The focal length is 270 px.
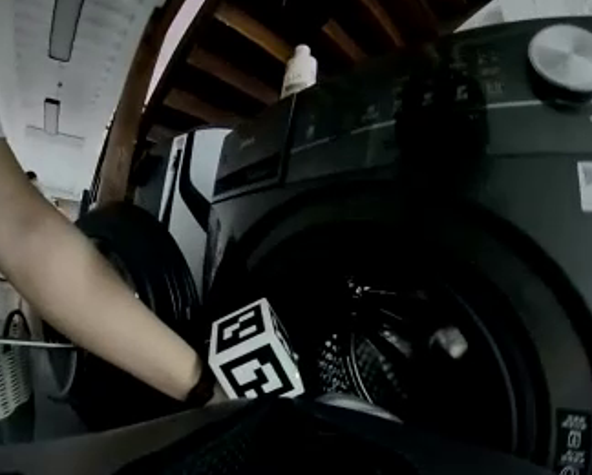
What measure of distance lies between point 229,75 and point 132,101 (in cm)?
63.3

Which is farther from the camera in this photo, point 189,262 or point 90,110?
point 90,110

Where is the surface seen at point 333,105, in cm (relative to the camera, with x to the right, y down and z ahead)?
(4.1, -14.4, 28.6)

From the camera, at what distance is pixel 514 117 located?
0.551 ft

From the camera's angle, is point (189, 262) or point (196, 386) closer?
point (196, 386)

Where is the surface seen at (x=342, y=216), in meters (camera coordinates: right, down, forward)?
(0.045, -0.021, 0.266)

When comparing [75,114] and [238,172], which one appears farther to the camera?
[75,114]

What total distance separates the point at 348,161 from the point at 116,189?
1.594 metres

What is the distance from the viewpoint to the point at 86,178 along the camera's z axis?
15.779 ft

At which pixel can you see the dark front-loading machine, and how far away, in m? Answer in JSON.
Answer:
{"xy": [496, 249], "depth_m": 0.170}

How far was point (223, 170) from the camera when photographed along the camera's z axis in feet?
1.456

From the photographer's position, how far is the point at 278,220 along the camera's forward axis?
32.4 centimetres

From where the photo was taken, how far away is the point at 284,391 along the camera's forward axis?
8.01 inches

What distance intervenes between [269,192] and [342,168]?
0.351 ft

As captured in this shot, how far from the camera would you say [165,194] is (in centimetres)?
81.5

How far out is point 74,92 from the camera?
2.634 m

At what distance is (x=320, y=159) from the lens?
285 millimetres

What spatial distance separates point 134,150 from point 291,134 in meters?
1.569
